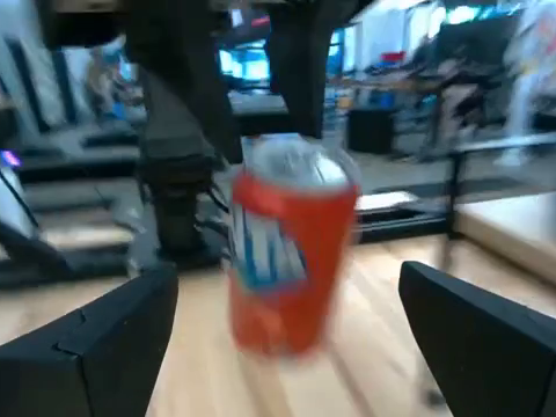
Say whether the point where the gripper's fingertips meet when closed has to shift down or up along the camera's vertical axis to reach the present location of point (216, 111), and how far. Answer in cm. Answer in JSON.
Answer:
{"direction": "up", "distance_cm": 6.4}

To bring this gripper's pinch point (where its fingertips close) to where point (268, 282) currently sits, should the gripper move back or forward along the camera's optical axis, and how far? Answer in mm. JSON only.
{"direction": "forward", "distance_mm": 58}

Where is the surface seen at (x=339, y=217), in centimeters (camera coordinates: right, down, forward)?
(2.6, 0.4, 16.2)

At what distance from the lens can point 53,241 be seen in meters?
0.529

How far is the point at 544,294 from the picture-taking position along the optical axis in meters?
0.383

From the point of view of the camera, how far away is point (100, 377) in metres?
0.061

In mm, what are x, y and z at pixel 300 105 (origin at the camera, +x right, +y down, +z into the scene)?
(12, -57, 209)

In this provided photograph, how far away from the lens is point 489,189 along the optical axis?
3200 mm

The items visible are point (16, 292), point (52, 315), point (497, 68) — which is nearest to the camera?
point (52, 315)

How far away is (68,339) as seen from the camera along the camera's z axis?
0.193 ft

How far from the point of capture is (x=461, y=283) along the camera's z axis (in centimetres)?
9.0

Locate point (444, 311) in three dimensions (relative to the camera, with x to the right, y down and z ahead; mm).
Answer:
(38, 24, 87)

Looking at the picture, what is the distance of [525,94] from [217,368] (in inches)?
179.97

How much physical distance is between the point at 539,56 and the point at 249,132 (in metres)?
4.124

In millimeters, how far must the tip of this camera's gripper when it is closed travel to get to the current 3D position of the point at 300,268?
55

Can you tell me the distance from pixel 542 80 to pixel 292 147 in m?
4.603

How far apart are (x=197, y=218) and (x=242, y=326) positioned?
293mm

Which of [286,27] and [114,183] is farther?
[114,183]

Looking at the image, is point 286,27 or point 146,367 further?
point 286,27

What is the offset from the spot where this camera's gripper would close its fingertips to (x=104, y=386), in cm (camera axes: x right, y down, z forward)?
(-3.4, 1.2, -4.6)

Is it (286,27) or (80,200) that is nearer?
(286,27)

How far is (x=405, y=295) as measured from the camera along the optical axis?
105 mm

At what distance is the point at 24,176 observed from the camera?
2.549 ft

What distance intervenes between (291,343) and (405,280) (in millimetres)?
87

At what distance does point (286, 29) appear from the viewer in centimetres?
20.6

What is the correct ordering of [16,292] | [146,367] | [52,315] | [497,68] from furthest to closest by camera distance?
[497,68] → [16,292] → [52,315] → [146,367]

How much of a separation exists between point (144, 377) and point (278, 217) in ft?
0.296
